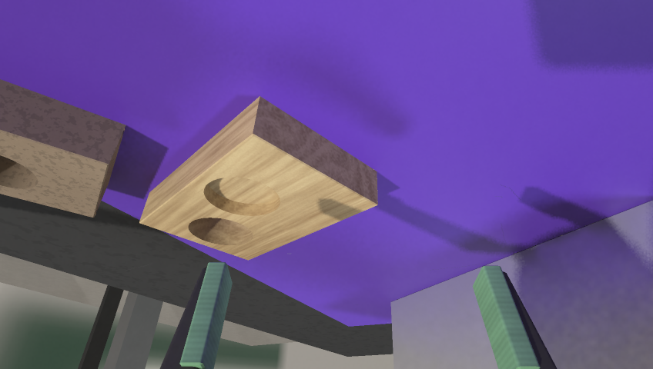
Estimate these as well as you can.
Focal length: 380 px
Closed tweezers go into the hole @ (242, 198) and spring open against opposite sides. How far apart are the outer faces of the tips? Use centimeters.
3.6 centimeters
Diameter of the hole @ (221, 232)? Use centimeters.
3.6 centimeters
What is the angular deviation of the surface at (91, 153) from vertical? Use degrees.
0°
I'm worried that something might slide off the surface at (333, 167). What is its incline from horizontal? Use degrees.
90°
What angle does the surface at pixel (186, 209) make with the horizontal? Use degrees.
0°
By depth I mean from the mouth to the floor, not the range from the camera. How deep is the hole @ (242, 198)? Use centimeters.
0.7 centimeters
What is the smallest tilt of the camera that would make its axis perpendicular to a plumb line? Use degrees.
33°
